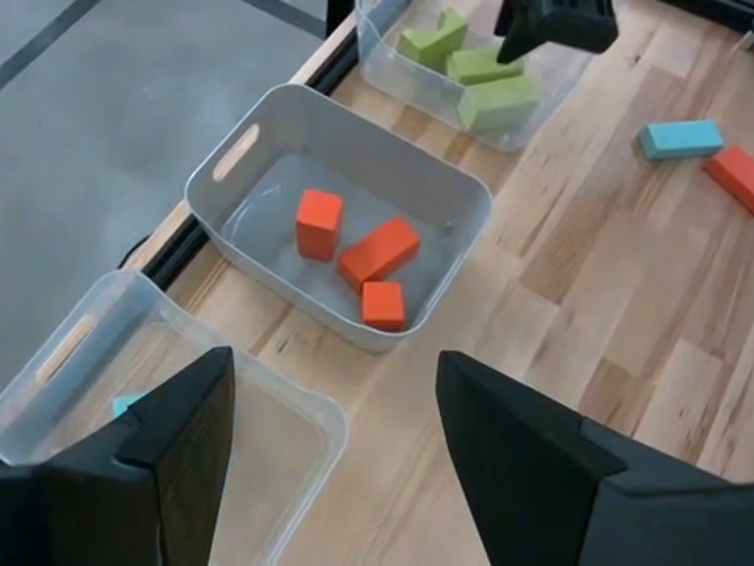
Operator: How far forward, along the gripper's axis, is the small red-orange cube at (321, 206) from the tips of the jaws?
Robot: About 27.8 cm.
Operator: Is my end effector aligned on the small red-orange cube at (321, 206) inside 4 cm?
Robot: Yes.
